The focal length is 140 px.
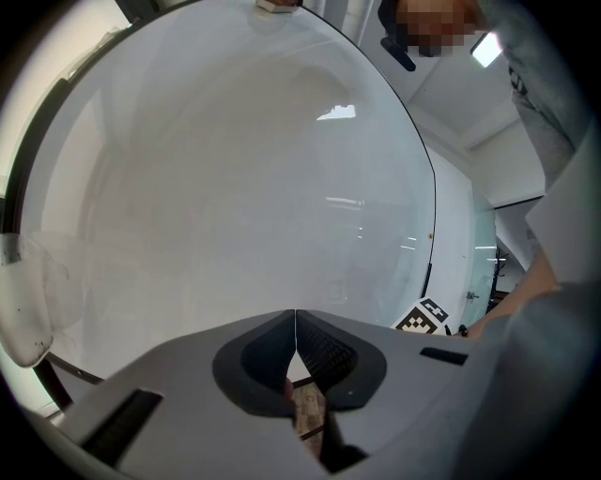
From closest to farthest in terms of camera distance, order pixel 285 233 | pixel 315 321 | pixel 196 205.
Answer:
pixel 315 321 → pixel 196 205 → pixel 285 233

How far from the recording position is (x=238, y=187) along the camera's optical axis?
0.160 meters

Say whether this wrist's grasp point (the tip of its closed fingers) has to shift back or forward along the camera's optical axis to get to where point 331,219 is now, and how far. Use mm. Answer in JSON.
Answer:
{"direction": "forward", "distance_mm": 112}

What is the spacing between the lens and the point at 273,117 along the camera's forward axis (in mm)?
160

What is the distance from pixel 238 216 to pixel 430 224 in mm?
800

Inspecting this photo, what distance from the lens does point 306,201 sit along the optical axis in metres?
0.201

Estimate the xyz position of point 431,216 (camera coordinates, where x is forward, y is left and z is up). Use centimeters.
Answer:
(54.3, -64.3, 11.9)

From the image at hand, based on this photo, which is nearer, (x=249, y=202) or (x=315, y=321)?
(x=315, y=321)

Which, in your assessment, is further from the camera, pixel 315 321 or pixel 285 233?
pixel 285 233

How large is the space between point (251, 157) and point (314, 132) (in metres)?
0.106

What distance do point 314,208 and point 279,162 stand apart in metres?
0.082

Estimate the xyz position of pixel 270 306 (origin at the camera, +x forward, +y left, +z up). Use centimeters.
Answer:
(20.2, 4.5, -10.1)

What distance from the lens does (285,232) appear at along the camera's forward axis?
19.6cm

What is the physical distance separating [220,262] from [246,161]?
0.131m

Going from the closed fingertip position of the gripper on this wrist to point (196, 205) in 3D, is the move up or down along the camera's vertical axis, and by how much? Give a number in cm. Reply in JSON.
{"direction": "up", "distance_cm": 9.4}

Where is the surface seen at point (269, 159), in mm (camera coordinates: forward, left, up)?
(171, 40, 107)

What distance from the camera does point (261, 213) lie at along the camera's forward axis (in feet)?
0.584

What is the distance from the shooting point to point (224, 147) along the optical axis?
143 millimetres

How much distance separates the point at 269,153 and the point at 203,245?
14.5 cm

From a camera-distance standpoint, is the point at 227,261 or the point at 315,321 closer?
the point at 315,321

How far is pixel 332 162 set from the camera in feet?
0.681

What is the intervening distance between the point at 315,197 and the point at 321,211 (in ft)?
0.076

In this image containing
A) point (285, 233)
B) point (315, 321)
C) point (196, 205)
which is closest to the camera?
point (315, 321)

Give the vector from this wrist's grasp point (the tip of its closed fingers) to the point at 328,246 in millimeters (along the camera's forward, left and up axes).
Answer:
(115, -37, 44)

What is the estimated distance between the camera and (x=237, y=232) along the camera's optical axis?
0.552 ft

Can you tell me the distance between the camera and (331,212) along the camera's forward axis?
21.9 cm

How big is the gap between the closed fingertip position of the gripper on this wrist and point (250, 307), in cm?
12.3
